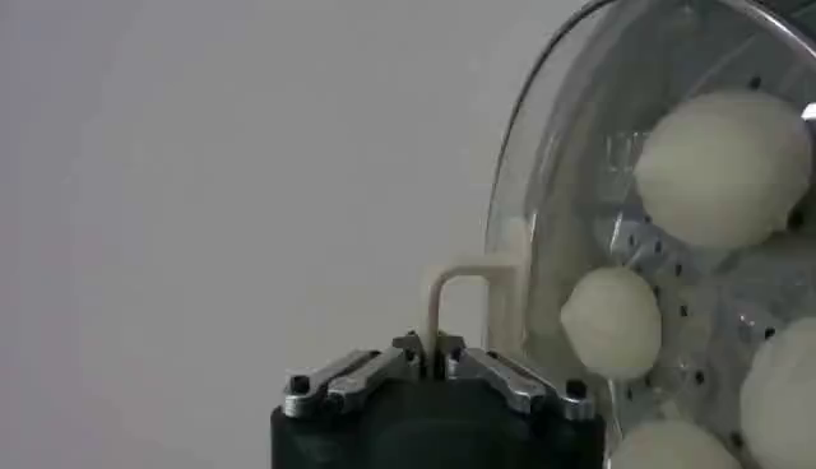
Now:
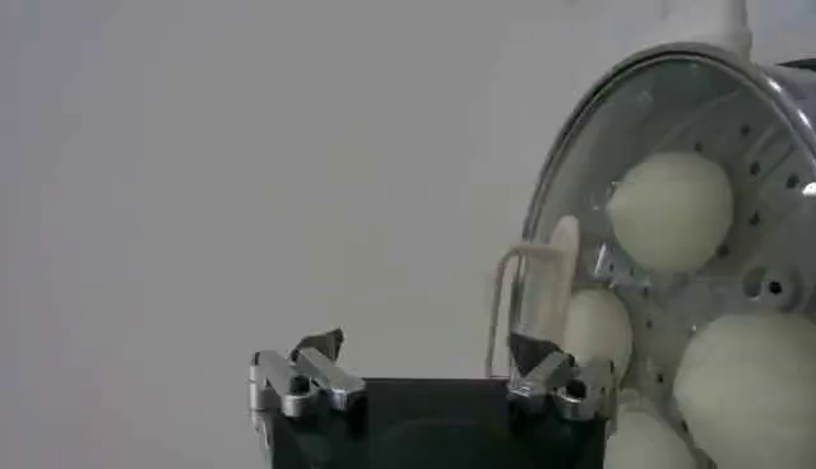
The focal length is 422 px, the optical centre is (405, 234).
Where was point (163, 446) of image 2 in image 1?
[146, 449]
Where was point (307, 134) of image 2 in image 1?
[270, 99]
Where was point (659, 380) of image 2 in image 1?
[698, 380]
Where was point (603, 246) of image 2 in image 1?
[620, 215]
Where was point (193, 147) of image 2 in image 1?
[139, 121]
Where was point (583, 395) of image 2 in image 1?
on the gripper
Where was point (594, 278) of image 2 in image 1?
[610, 254]
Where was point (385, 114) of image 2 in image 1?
[358, 69]
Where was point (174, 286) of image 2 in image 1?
[136, 279]
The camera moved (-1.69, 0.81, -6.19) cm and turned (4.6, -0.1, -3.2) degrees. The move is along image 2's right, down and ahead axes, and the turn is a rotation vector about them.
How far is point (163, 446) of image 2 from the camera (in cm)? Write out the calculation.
Same point in image 1: (146, 449)
Lens distortion: small
Without the rotation = (146, 449) rotated by (-4.6, 0.1, 3.2) degrees = (122, 478)
Disparity in x = 122 - 163 = -41 px
Pixels from centre = 122 - 405 = -283 px
Depth = (focal length × move right - pixels from centre × move ahead) / disparity = (422 × (-1.69) - (-283) × (-6.19)) / (-41) = (-713.18 - 1751.77) / (-41) = -2464.95 / (-41) = 60.1 cm
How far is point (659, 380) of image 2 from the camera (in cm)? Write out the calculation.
Same point in image 1: (698, 380)
Lens distortion: small
Without the rotation = (698, 380) rotated by (-4.6, 0.1, 3.2) degrees = (699, 436)
Disparity in y = 436 - 380 = 56 px
Pixels from centre = 436 - 234 = 202 px
Depth = (focal length × move down - pixels from centre × move ahead) / disparity = (422 × 0.81 - 202 × (-6.19)) / 56 = (341.82 - (-1250.38)) / 56 = 1592.2 / 56 = 28.4 cm
